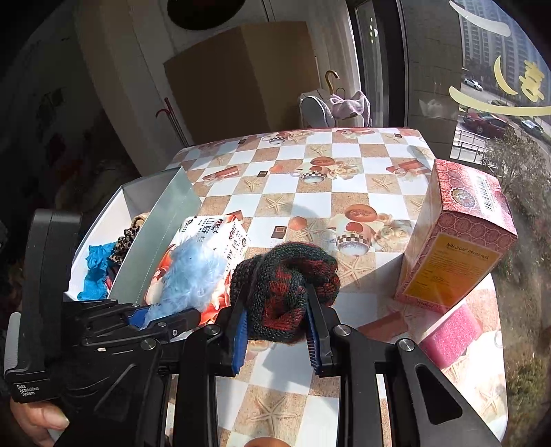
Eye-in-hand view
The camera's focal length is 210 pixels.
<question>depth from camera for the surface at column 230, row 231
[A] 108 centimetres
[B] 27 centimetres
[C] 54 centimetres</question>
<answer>[B]</answer>
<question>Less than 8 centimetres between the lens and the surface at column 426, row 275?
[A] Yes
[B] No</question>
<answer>[B]</answer>
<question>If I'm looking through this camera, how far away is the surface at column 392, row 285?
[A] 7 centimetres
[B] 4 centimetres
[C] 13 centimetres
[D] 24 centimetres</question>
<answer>[D]</answer>
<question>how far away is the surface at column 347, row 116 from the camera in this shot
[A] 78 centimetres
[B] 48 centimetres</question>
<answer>[A]</answer>
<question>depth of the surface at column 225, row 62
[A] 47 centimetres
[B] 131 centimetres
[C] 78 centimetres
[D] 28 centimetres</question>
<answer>[C]</answer>
